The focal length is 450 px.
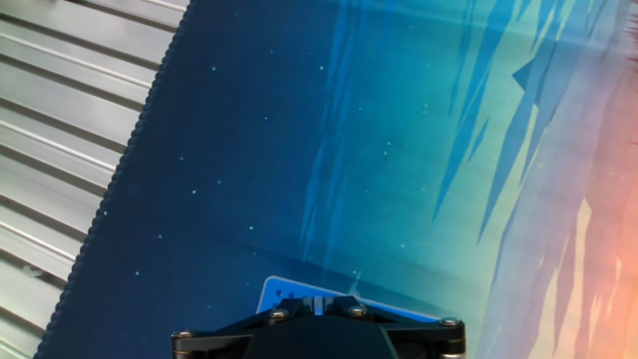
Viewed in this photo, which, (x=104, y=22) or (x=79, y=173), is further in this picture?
(x=104, y=22)

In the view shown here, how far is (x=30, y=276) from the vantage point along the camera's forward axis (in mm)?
376

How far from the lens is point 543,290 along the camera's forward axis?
0.314 meters

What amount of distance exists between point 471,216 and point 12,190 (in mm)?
391

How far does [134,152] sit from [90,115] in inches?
2.38

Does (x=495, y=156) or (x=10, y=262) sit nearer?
(x=495, y=156)

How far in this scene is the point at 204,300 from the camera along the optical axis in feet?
1.140

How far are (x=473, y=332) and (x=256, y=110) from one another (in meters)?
0.241

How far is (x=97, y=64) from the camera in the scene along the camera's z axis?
1.381 feet

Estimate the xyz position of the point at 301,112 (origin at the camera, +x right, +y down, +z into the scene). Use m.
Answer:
(-0.018, -0.062, 0.376)

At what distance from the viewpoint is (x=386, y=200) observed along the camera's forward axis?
0.346 meters

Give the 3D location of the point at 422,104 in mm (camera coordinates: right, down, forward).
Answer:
(80, -66, 362)

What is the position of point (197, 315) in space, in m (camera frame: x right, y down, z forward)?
(-0.096, 0.099, 0.346)

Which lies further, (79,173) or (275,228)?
(79,173)

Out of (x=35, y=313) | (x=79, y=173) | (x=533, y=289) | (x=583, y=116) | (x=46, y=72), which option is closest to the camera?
(x=533, y=289)

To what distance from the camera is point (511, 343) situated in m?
0.308

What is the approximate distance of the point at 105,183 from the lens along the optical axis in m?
0.387

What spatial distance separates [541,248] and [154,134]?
12.70 inches

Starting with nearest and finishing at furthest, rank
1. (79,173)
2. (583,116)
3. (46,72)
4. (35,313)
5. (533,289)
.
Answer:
(533,289) → (583,116) → (35,313) → (79,173) → (46,72)

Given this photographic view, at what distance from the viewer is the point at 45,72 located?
0.428 metres

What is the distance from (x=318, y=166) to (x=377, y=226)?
0.068 meters

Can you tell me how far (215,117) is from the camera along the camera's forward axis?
387 millimetres

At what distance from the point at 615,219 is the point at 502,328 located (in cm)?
11.1
